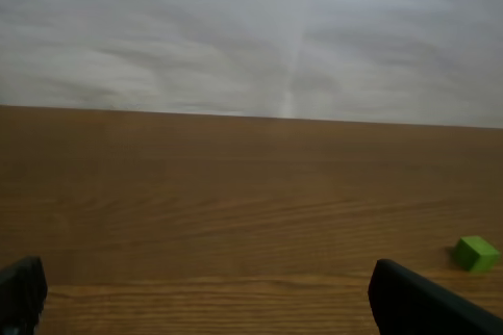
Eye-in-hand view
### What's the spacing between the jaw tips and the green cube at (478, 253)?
Roughly 0.386 m.

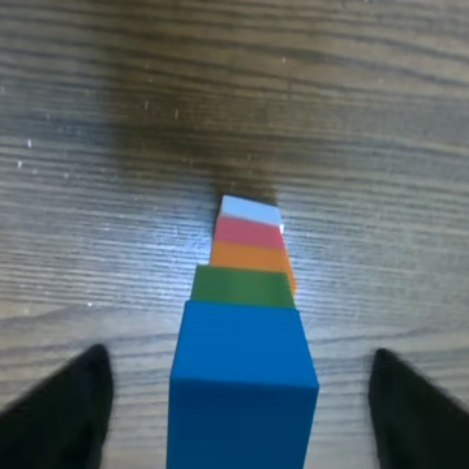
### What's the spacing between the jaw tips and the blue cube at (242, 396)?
Roughly 0.027 m.

